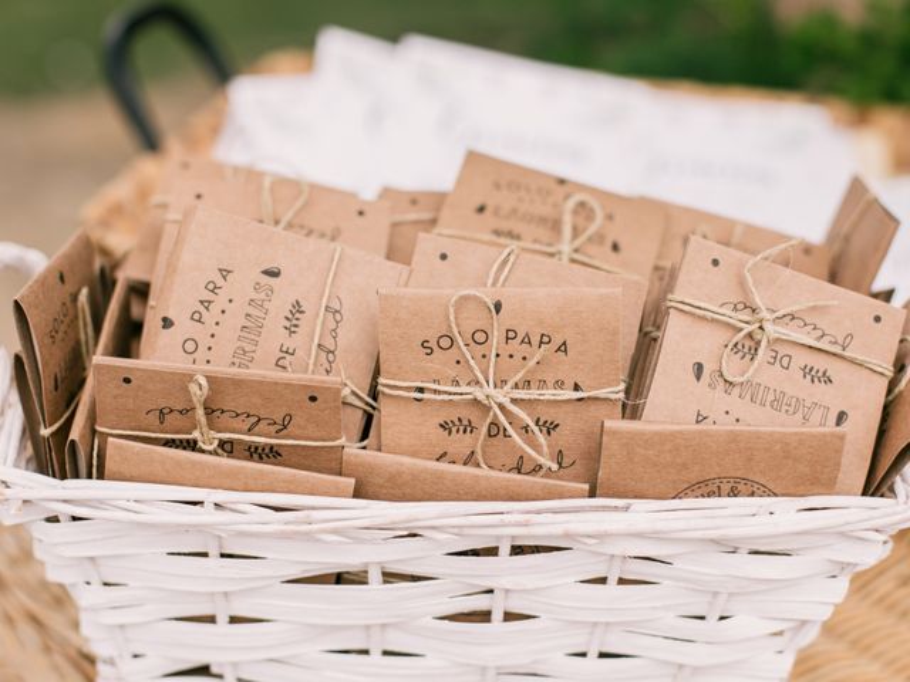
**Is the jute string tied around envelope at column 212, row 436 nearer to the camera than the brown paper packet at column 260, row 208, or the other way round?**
jute string tied around envelope

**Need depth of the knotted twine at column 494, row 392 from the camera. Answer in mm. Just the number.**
424

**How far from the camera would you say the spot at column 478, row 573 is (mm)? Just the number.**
407

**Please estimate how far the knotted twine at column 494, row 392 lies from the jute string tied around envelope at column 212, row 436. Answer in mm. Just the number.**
85

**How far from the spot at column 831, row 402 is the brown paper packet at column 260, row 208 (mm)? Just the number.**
201

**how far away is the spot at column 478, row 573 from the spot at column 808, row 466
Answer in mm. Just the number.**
102

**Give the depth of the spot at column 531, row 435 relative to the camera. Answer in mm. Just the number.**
430

